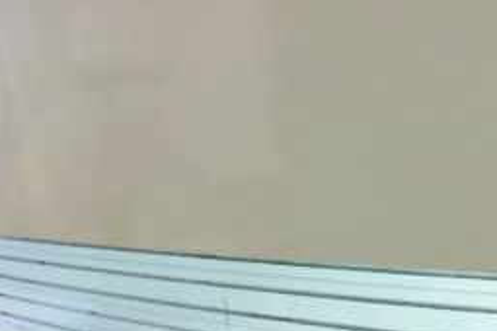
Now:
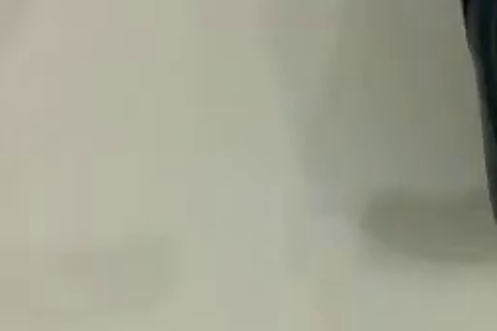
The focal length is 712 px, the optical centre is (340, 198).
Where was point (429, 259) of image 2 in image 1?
out of view
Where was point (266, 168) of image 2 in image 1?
out of view
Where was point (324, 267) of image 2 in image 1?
out of view
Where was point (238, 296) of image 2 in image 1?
out of view
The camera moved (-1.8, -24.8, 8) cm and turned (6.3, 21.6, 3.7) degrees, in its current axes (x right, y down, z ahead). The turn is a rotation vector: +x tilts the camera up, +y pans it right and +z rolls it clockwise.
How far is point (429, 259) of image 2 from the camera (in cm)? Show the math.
Same point in image 1: out of view, so can't triangulate
Depth by eye ~ 30.5 cm
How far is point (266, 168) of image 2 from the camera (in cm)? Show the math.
Same point in image 1: out of view, so can't triangulate
Depth by eye ~ 30.9 cm
